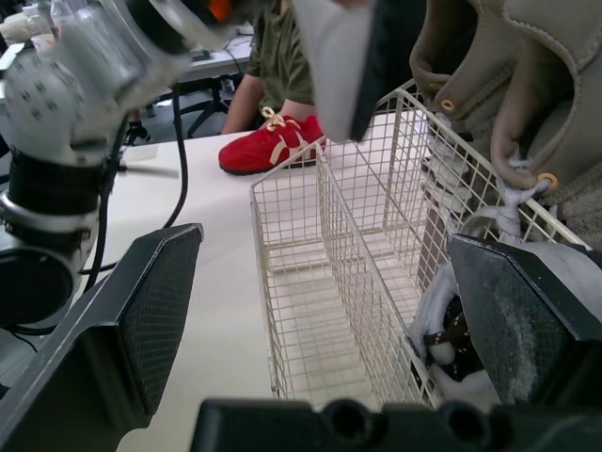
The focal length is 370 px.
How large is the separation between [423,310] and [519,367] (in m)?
0.098

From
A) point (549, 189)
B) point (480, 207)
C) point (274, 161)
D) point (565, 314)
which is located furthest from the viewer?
point (274, 161)

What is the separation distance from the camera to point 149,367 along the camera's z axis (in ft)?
0.221

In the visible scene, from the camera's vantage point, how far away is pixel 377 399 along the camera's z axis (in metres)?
0.255

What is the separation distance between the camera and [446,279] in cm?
16.1

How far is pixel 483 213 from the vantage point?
197 millimetres

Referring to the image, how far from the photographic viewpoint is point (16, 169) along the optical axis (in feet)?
0.757

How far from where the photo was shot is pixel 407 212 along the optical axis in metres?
0.392

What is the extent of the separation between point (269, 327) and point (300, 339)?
7.0 cm

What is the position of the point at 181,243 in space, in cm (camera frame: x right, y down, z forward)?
(-2.8, 0.3, 8.5)

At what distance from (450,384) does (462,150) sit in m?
0.144

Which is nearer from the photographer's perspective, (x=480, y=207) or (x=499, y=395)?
(x=499, y=395)

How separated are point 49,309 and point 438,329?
25.9 centimetres

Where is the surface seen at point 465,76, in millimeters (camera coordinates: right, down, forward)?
(90, -84, 200)

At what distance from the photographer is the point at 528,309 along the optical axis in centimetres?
6.9

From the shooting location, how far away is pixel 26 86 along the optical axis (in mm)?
204

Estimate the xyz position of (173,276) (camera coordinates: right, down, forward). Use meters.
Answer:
(-0.028, 0.010, 0.079)

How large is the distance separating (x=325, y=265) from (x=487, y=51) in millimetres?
235

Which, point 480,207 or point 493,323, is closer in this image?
point 493,323

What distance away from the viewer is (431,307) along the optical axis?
16.4 centimetres

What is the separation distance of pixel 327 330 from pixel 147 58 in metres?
0.235

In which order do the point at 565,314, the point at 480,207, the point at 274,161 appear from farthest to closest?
1. the point at 274,161
2. the point at 480,207
3. the point at 565,314
